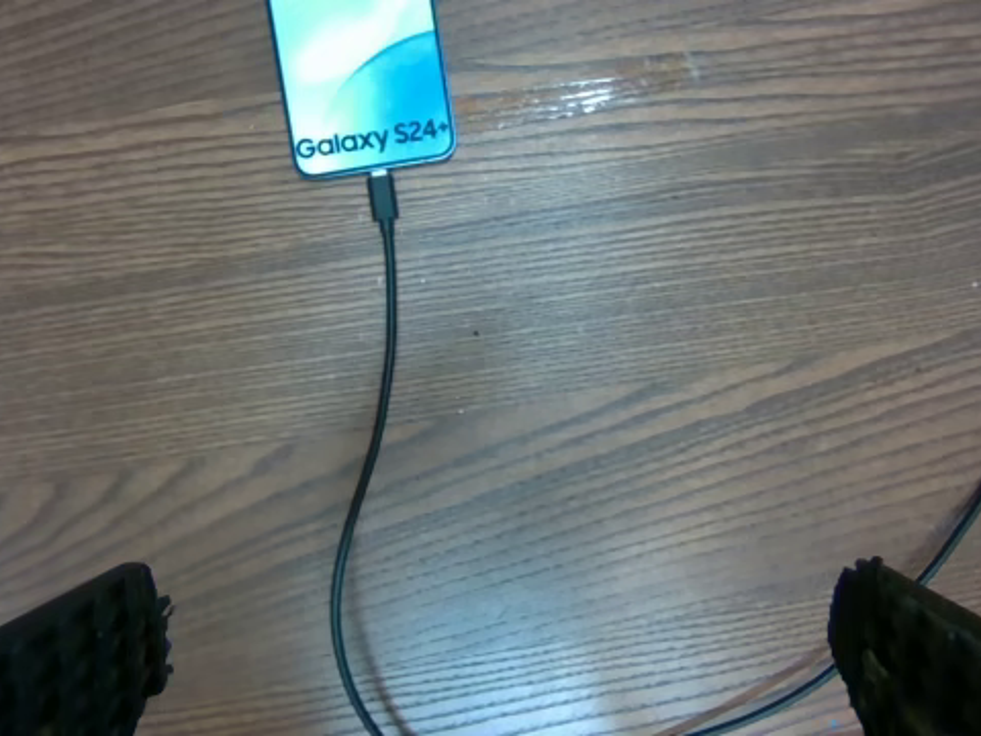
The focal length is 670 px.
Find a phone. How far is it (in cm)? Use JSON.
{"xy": [358, 54], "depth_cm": 29.8}
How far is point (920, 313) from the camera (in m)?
0.324
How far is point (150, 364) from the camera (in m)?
0.314
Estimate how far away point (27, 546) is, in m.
0.318
